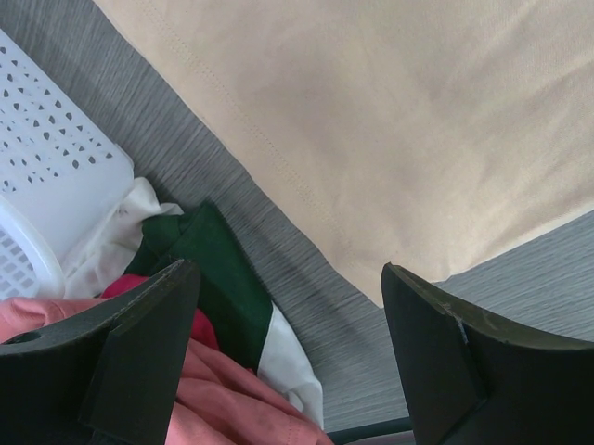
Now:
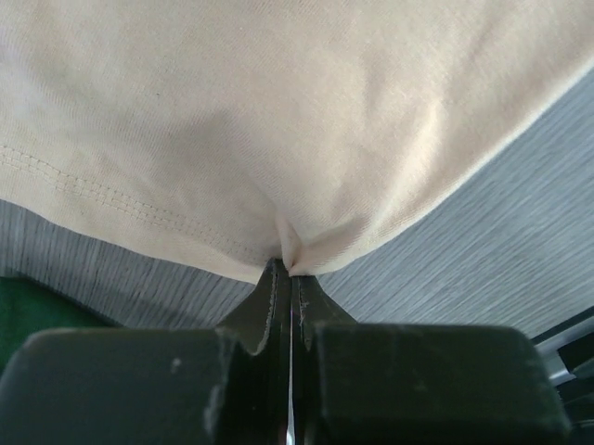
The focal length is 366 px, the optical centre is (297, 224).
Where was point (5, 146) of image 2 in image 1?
[266, 128]
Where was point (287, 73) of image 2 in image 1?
[453, 148]
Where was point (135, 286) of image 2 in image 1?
[281, 239]
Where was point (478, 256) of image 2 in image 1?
[524, 304]
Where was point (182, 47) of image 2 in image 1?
[402, 115]
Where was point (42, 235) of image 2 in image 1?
[246, 184]
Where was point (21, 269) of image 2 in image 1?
[216, 201]
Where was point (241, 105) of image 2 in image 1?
[419, 155]
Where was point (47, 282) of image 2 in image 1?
[226, 215]
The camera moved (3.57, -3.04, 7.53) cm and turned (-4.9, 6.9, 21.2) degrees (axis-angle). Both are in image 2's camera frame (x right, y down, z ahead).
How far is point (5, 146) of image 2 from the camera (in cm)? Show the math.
Match in image 1: (266, 128)
Lens distortion: small
With the camera's turn undone = (266, 128) rotated by (4.9, -6.9, -21.2) degrees = (180, 119)
Parallax in x = 180 - 5 = 175 px
Pixels from centre = 180 - 297 = -117 px
Depth = (focal length * move right - pixels from centre * move ahead) / parallax = (366 * 3.57 - (-117) * 7.53) / 175 = (1306.62 - (-881.01)) / 175 = 2187.63 / 175 = 12.5 cm
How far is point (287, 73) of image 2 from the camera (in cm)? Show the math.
Match in image 1: (453, 148)
Lens distortion: small
With the camera's turn undone = (453, 148) rotated by (4.9, -6.9, -21.2) degrees = (365, 76)
Parallax in x = 365 - 287 = 78 px
Pixels from centre = 365 - 297 = 68 px
Depth = (focal length * move right - pixels from centre * move ahead) / parallax = (366 * 3.57 - 68 * 7.53) / 78 = (1306.62 - 512.04) / 78 = 794.58 / 78 = 10.2 cm
